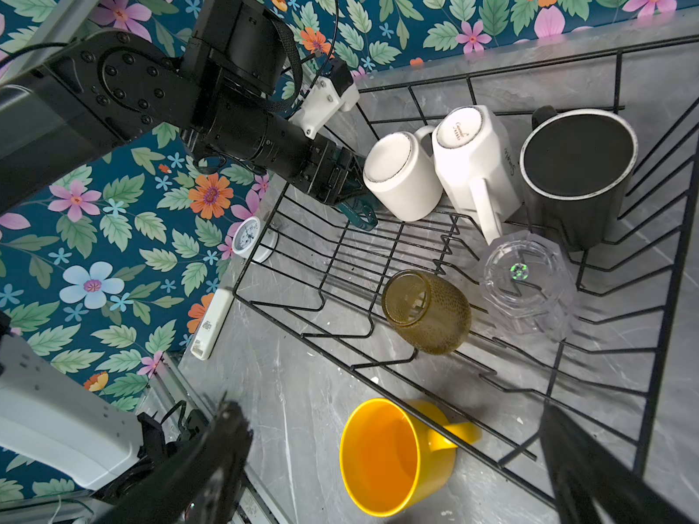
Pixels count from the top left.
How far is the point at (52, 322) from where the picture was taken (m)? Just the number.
0.627
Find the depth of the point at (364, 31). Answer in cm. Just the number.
59.0
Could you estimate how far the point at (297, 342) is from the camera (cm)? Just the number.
49.9
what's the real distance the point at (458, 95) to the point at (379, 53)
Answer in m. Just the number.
0.250
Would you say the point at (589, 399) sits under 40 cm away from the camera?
Yes
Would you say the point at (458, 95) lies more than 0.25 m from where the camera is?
Yes
